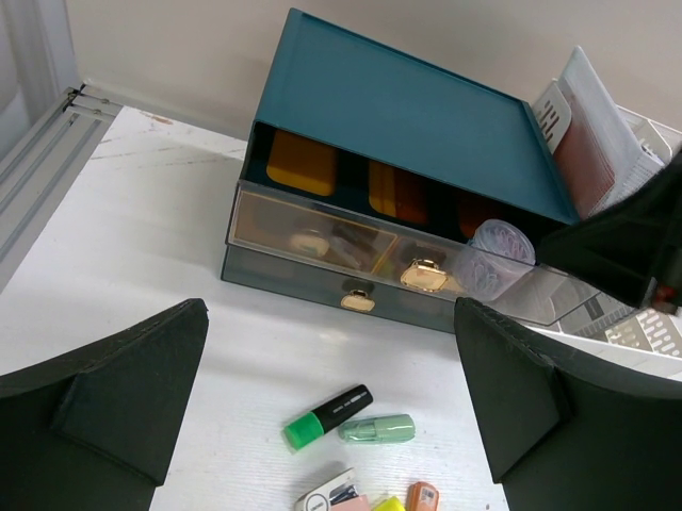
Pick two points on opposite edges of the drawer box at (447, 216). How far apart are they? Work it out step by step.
True span ≈ 31.3 cm
Endpoints: (420, 324), (482, 85)
Span in pixels = √((482 - 420)² + (324 - 85)²) = 247 px
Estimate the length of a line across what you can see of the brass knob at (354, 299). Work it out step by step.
True span ≈ 3.7 cm
Endpoints: (344, 296), (374, 305)
Span in pixels = √((374 - 344)² + (305 - 296)²) = 31 px
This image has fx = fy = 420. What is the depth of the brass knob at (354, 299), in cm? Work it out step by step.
Distance from the camera = focal length · true span / span in pixels = 420 · 3.7 / 31 = 50.1 cm
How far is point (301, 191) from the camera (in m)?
0.405
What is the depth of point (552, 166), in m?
0.458
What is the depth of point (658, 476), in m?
0.057
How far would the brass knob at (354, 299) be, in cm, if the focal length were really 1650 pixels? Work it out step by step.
Distance from the camera = focal length · true span / span in pixels = 1650 · 3.7 / 31 = 196.9 cm
